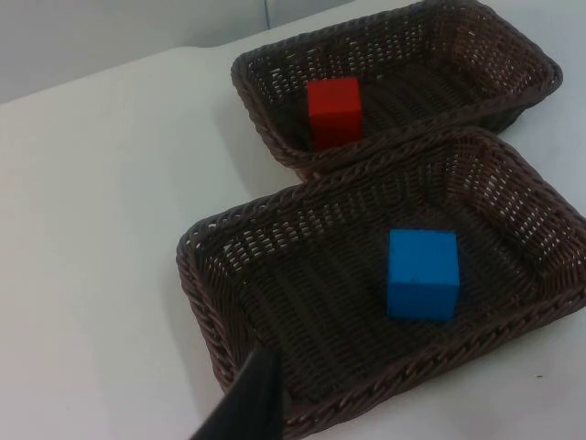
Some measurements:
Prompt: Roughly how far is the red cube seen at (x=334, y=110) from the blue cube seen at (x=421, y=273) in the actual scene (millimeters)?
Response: 194mm.

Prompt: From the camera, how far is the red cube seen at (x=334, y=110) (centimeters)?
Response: 52.5cm.

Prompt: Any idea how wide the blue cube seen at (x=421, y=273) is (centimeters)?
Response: 5.0cm.

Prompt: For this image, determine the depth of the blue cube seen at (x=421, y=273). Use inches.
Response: 16.0in.

